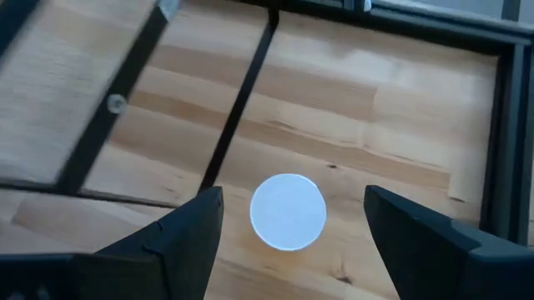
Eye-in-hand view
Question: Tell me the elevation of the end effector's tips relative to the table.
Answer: about 0.117 meters

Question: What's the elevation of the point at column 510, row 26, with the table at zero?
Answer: about 0.018 meters

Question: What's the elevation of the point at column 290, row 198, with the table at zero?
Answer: about 0.068 meters

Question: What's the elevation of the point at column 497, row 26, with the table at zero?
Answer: about 0.017 meters

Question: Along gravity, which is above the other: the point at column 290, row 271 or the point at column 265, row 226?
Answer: the point at column 265, row 226

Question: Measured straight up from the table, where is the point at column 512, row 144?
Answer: about 0.017 meters

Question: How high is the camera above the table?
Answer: about 0.227 meters

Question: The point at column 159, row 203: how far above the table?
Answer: about 0.000 meters

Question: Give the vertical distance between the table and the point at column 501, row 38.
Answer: about 0.017 meters

